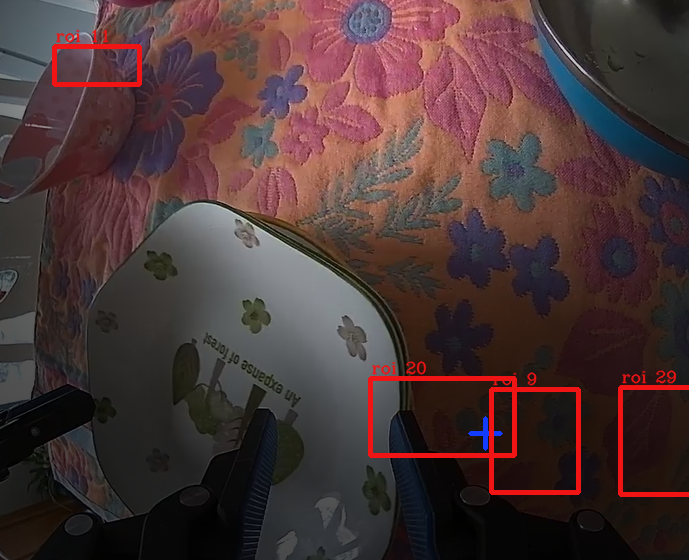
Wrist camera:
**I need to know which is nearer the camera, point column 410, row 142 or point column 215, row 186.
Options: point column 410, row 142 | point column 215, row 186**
point column 410, row 142

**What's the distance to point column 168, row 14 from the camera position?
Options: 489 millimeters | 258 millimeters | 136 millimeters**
258 millimeters

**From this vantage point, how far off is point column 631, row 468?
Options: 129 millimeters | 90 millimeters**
129 millimeters

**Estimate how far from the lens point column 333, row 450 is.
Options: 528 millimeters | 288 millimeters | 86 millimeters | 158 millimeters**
158 millimeters

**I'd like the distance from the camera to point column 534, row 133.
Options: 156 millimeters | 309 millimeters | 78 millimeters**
156 millimeters

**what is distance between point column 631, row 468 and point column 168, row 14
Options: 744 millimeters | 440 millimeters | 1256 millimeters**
440 millimeters

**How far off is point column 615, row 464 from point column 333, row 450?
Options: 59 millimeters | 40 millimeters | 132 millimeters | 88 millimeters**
132 millimeters

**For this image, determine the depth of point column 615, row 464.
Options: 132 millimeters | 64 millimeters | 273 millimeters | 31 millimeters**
132 millimeters

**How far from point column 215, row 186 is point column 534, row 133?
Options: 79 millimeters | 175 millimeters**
175 millimeters

